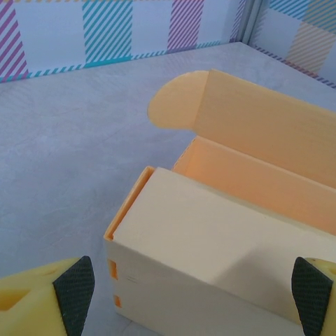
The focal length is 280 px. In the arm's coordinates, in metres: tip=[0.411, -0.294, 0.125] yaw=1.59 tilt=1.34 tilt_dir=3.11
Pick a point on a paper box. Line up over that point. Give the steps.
Paper box: at (251, 238)
Spot straight below the gripper: (190, 279)
Error right in the image ≈ 0.022 m
Error up in the image ≈ 0.016 m
Image right, in the arm's axes = (cos(yaw), sin(yaw)) = (cos(1.59), sin(1.59)) = (-0.019, 1.000)
Image up, in the arm's axes = (-sin(yaw), cos(yaw)) = (-1.000, -0.019)
Move = error right × image right + error up × image up = 0.022 × (-0.019, 1.000) + 0.016 × (-1.000, -0.019) = (-0.016, 0.022) m
New position = tip + move = (0.411, -0.294) + (-0.016, 0.022) = (0.395, -0.272) m
Length of the move = √((-0.016)² + 0.022²) = 0.027 m
Lined up already (within 0.02 m)? 0.027 ≥ 0.02, so no
